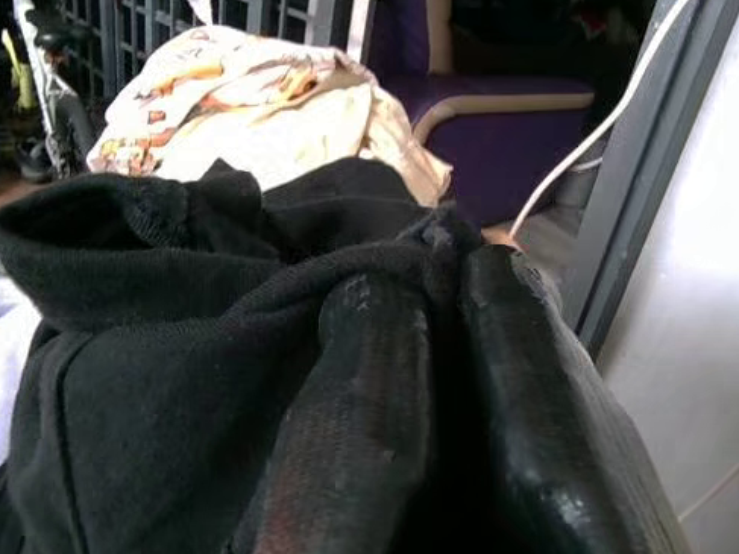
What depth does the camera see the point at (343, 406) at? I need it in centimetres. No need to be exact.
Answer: roughly 6 centimetres
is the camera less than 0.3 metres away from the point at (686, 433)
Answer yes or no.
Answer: no
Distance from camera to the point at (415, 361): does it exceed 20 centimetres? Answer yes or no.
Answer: no
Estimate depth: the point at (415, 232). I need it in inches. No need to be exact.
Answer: roughly 4 inches
